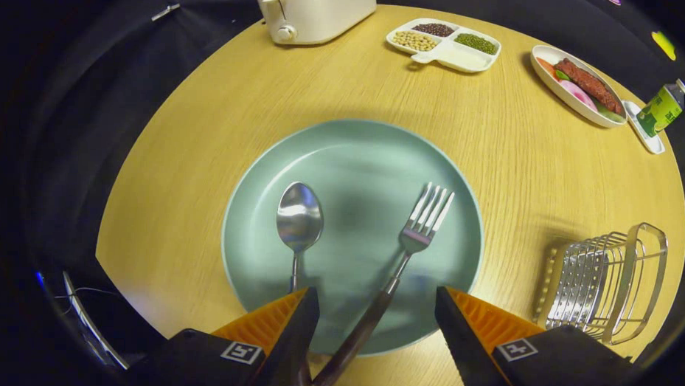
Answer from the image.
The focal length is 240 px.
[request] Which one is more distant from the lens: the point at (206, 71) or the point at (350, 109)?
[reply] point at (206, 71)
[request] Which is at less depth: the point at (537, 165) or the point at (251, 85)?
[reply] point at (537, 165)
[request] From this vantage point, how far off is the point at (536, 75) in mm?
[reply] 241
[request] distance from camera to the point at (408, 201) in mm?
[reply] 188
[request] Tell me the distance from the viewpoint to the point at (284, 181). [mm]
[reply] 207
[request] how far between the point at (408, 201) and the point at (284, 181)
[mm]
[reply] 107
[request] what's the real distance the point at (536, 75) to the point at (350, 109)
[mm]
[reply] 307
